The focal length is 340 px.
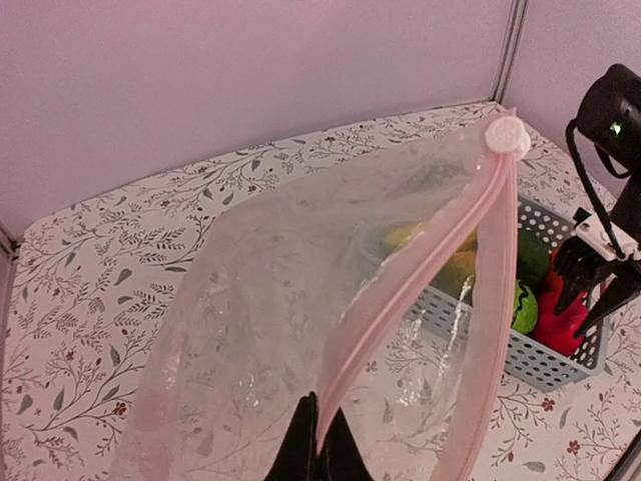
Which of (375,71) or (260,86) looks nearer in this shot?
(260,86)

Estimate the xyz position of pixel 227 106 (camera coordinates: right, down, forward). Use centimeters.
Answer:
(-15.2, -22.0, 53.9)

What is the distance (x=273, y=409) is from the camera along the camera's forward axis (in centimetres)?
28.7

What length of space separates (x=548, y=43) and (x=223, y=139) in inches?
30.18

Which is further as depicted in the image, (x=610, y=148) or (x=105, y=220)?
(x=105, y=220)

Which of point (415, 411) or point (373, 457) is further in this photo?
point (415, 411)

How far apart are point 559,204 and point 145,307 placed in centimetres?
67.2

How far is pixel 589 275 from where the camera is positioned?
17.7cm

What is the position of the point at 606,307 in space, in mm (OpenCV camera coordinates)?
(246, 60, 214)

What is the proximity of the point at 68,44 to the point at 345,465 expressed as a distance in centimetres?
55.8

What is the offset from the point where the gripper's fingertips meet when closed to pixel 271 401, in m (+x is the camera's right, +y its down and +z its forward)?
(-0.043, 0.103, 0.199)

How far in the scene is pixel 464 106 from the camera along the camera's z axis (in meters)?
0.730

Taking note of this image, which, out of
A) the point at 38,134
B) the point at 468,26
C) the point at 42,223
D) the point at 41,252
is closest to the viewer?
the point at 38,134

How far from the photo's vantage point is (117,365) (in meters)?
0.331

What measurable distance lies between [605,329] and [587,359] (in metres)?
0.039

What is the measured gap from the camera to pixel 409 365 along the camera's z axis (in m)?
0.340

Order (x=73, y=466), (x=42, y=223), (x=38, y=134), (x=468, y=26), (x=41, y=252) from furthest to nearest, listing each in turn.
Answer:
1. (x=468, y=26)
2. (x=42, y=223)
3. (x=41, y=252)
4. (x=38, y=134)
5. (x=73, y=466)

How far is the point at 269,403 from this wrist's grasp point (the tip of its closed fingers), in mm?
229

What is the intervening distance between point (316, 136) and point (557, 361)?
0.530 meters

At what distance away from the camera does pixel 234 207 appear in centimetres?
47.1

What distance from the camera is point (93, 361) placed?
0.331 meters

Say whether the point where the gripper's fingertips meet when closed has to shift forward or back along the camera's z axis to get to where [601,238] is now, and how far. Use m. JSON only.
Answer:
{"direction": "forward", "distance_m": 0.089}

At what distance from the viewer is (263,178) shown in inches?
21.32

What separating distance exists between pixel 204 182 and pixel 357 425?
427 millimetres

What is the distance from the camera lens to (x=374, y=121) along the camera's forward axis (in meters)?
0.661

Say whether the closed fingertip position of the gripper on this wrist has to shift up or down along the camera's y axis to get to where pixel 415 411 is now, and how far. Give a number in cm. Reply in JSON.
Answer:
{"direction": "down", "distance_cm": 12.8}

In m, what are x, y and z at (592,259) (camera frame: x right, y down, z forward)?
(0.184, 0.015, 0.178)
